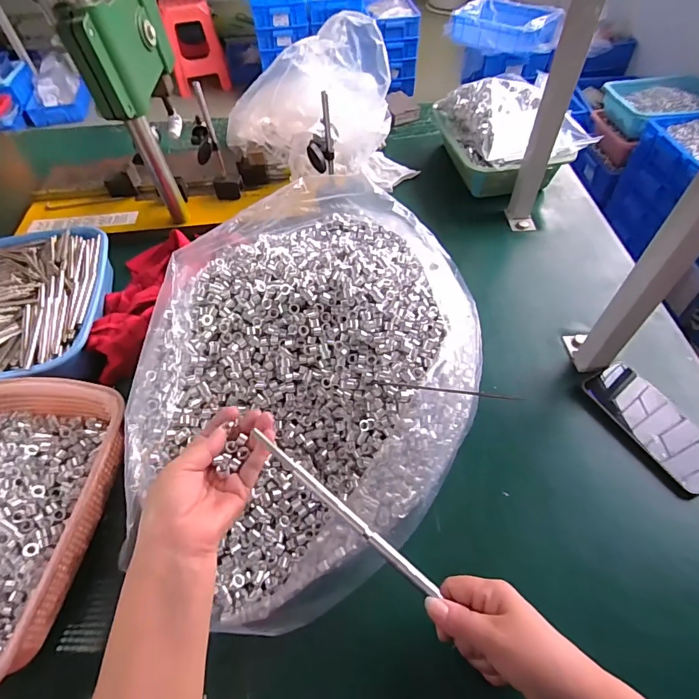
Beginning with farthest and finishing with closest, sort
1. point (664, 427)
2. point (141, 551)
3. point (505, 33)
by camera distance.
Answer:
point (505, 33)
point (664, 427)
point (141, 551)

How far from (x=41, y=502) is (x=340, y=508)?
0.318 m

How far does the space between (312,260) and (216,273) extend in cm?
12.0

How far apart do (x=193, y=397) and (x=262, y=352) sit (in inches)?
3.52

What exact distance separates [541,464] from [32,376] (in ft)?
1.996

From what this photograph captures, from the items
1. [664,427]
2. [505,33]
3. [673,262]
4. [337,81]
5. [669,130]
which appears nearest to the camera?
[673,262]

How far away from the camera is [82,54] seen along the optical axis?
49.5 centimetres

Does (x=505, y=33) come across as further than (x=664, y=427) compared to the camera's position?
Yes

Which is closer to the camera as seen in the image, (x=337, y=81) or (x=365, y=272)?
(x=365, y=272)

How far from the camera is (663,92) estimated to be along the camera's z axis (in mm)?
1346

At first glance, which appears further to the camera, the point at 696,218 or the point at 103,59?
the point at 103,59

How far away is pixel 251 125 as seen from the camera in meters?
0.785

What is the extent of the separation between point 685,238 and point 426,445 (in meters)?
0.296

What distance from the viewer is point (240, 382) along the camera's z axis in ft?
1.548

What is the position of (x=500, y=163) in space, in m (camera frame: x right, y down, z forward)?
(0.247, -0.304, 0.690)

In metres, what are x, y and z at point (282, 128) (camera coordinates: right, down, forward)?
(-0.125, -0.411, 0.789)

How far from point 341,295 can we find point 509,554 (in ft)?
1.078

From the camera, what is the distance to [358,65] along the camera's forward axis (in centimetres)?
72.7

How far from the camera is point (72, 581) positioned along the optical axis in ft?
1.390

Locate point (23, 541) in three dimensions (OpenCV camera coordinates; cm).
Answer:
(-31.9, 18.8, 41.4)

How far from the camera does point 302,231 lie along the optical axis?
2.054 ft

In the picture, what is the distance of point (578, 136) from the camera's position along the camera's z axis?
0.678m

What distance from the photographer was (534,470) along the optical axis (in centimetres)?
48.2
